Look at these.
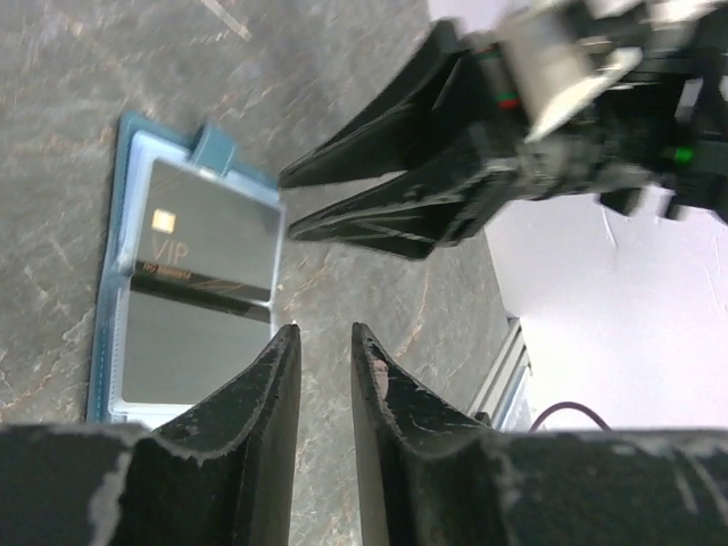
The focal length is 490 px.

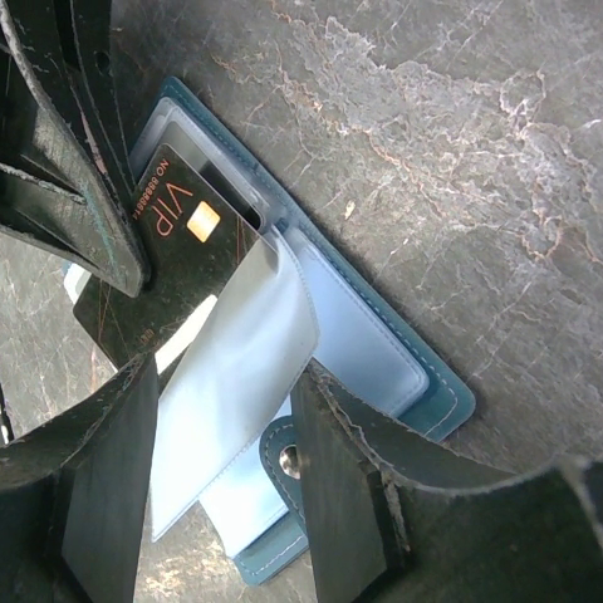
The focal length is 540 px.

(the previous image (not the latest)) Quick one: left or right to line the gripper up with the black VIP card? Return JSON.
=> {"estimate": "left"}
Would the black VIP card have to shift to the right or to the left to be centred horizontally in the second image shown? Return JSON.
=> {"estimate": "right"}
